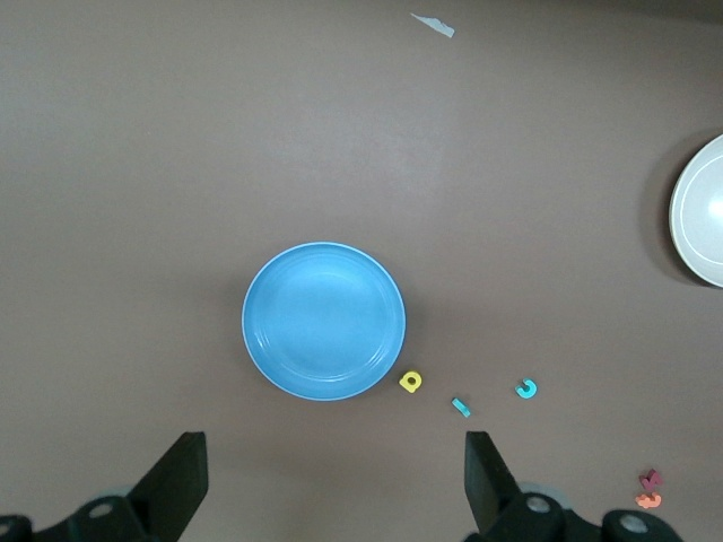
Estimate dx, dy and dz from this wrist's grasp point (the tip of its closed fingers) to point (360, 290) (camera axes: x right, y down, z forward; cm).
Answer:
(0.5, -4.4, 38.2)

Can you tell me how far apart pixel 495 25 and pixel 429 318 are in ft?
1.173

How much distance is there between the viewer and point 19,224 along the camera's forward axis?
1.744 feet

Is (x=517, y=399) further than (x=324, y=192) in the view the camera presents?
Yes

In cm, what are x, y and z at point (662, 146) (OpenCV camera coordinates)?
(36.4, -15.9, 53.0)

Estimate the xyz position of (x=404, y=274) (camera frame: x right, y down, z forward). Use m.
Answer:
(0.050, -0.001, 0.549)

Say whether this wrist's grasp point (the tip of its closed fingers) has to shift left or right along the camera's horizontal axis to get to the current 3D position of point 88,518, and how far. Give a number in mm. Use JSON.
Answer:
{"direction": "left", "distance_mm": 53}

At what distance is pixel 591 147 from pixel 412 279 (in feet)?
0.885

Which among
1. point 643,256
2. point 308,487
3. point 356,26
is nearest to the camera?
point 356,26

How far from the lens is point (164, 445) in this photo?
22.70 inches

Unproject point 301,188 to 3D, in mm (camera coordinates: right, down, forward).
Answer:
(-78, -107, 531)

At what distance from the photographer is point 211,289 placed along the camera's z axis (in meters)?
0.548

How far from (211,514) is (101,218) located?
417 millimetres

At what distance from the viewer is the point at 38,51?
0.503 meters

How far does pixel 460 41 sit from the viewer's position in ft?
1.667

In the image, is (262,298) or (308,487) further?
(308,487)

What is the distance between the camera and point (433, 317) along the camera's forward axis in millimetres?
557

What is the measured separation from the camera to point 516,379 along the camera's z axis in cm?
57.1

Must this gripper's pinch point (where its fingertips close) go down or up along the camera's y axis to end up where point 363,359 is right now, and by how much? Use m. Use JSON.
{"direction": "down", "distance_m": 0.044}

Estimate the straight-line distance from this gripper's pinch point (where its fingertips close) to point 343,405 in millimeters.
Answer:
422

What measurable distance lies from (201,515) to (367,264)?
0.414m

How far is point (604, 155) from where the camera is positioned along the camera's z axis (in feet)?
1.741

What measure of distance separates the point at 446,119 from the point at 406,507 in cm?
51.1

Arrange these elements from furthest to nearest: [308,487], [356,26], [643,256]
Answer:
[308,487], [643,256], [356,26]

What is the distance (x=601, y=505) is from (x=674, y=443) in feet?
0.427

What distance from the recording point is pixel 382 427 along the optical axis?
57.7 cm
